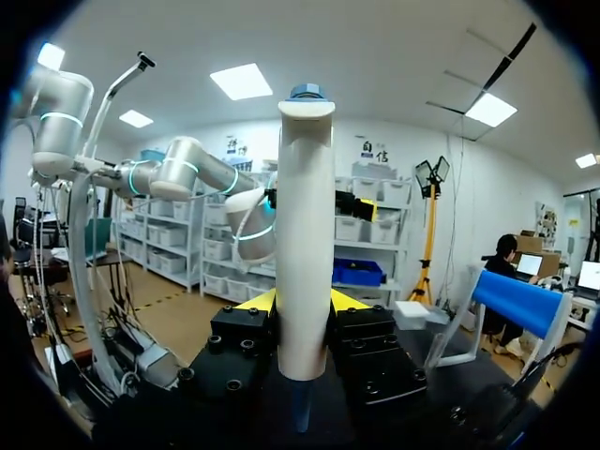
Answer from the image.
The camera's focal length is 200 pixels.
Seen from the camera, the spot at pixel <416, 214> lies at a depth of 221 cm.
The pipette at pixel <305, 234> lies at roughly 8 cm from the camera.
The distance between the lens and the spot at pixel <141, 268> is 249 cm.
The actual distance between the spot at pixel <444, 316> and the pipette at pixel <305, 234> is close to 79 cm.
Comparing the spot at pixel <397, 67> and the spot at pixel <444, 316>, the smaller distance from the camera belongs to the spot at pixel <444, 316>.
From the lens, the spot at pixel <388, 230> is about 181 cm away.
The range from the camera to the spot at pixel <230, 73> is 162 cm.
The estimated distance from the spot at pixel <388, 230> to the spot at pixel <397, 67> is 164 cm.
